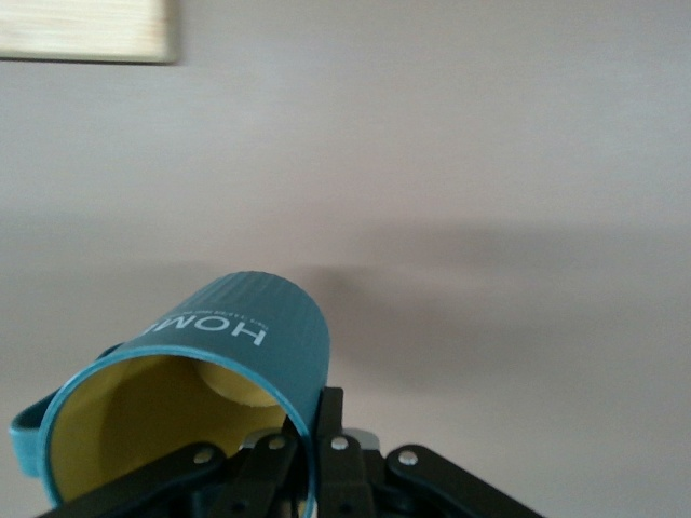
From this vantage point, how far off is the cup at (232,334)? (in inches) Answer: 5.1
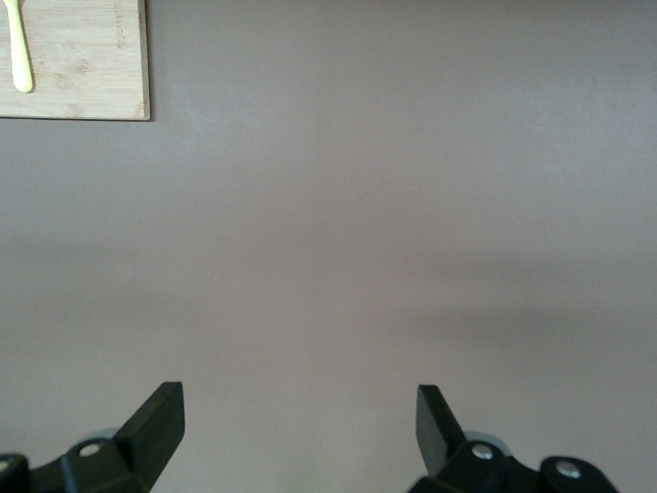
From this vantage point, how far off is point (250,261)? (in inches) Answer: 22.6
